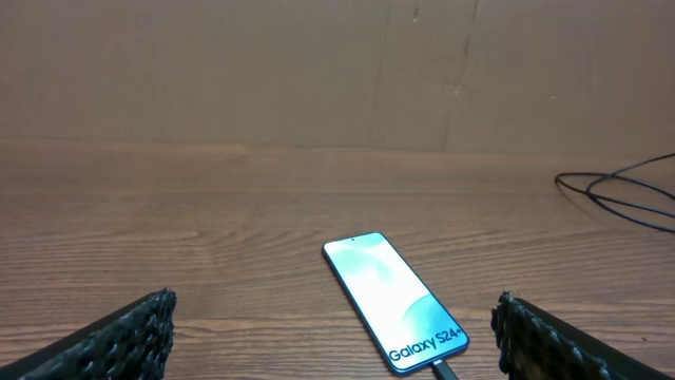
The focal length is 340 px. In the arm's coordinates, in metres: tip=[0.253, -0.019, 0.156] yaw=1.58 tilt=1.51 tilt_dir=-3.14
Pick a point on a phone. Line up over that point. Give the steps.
Phone: at (418, 336)
Where the gripper would land: below the picture
Gap right in the picture ≈ 0.081 m
Gap up in the picture ≈ 0.118 m
Picture right, in the arm's axes = (cos(yaw), sin(yaw)) = (cos(1.58), sin(1.58)) = (-0.009, 1.000)
Picture up, in the arm's axes = (-sin(yaw), cos(yaw)) = (-1.000, -0.009)
Move = gap right * picture right + gap up * picture up = 0.081 * (-0.009, 1.000) + 0.118 * (-1.000, -0.009) = (-0.119, 0.080) m
Target = tip + move = (0.253, -0.019) + (-0.119, 0.080) = (0.134, 0.061) m
Distance to move = sqrt((-0.119)^2 + 0.080^2) = 0.143 m
Lined up before moving (within 0.02 m)? 0.143 >= 0.02, so no
